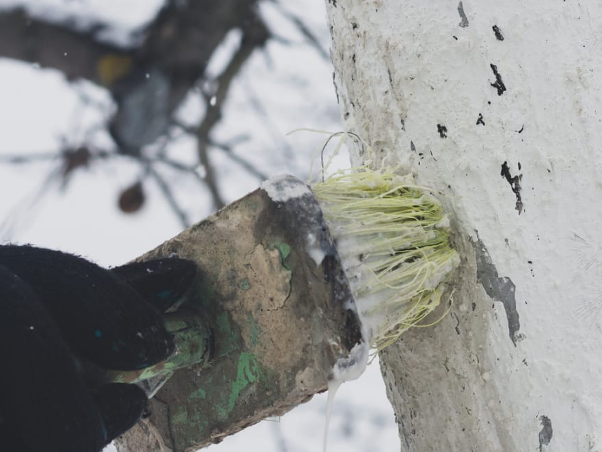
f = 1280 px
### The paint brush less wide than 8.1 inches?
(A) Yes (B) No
A

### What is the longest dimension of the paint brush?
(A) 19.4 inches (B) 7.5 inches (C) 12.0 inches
B

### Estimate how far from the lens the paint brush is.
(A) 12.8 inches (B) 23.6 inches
B

